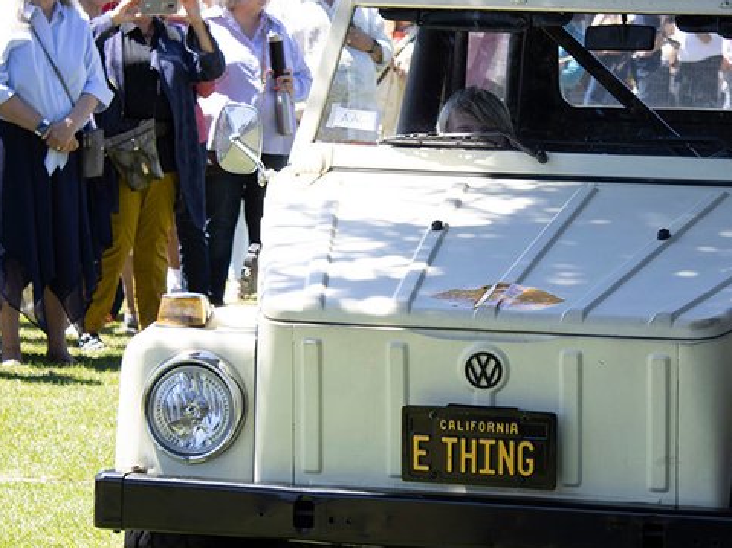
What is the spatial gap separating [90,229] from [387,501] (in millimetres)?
6942

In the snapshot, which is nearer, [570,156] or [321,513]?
[321,513]

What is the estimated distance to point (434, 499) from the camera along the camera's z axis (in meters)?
5.62

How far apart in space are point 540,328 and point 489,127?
1.65m

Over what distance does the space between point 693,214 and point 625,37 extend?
88cm

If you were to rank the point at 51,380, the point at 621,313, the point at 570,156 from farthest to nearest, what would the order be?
1. the point at 51,380
2. the point at 570,156
3. the point at 621,313

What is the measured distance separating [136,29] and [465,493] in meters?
7.25

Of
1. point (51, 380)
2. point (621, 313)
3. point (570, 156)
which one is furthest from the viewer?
point (51, 380)

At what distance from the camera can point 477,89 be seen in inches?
287

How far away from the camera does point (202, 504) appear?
583cm

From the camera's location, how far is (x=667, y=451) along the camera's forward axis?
5539mm

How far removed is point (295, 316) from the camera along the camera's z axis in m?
5.81

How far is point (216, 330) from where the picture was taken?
599 centimetres

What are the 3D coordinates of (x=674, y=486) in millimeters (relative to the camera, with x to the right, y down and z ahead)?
(778, 536, 5552)

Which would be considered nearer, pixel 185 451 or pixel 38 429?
pixel 185 451

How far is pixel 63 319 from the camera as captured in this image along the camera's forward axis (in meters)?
12.2

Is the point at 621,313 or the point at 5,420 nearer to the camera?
the point at 621,313

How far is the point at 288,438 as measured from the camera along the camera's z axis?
5.81m

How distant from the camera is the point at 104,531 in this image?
332 inches

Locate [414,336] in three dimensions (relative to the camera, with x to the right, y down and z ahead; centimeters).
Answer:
(13, 16, 567)

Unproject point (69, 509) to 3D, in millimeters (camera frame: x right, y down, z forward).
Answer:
(-1171, 931, 8809)

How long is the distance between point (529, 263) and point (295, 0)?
25.3ft

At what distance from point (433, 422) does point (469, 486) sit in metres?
0.19
